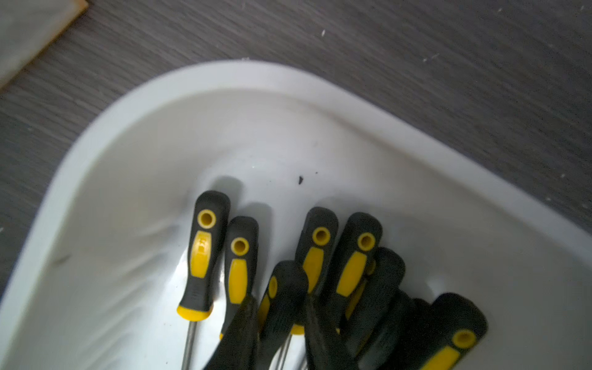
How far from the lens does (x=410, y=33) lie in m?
0.11

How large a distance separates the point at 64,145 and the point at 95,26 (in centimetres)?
5.8

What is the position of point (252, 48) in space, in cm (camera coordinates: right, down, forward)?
(-1.6, -6.6, 10.6)

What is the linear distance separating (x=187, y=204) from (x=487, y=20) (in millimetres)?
177

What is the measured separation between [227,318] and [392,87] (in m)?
0.14

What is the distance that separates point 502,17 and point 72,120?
0.745ft

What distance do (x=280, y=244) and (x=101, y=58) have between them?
128 mm

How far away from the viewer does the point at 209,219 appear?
3.94 inches

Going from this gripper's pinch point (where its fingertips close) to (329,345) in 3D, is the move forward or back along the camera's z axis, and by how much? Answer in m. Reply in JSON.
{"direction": "back", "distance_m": 0.032}

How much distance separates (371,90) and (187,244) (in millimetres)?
123

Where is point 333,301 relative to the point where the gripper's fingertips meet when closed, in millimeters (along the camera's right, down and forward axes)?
(22, 0, 3)

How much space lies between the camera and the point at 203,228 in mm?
98

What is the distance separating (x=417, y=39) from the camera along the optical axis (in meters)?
0.11

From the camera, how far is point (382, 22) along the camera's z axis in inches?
4.17

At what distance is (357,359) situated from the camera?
0.329 ft

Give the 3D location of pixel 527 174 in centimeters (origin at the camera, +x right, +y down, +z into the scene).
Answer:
(13.1, -0.6, 11.2)

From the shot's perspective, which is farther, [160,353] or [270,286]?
[160,353]

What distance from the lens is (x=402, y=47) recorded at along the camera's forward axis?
0.351 feet

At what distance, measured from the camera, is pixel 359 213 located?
0.10 meters

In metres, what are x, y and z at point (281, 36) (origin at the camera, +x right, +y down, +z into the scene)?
(-0.002, -0.071, 0.106)

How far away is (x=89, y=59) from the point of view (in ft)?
0.34

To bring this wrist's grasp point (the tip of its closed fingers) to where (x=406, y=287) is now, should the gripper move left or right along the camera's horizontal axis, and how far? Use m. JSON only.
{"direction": "right", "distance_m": 0.066}

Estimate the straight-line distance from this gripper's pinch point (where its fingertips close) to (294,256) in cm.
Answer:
2.0
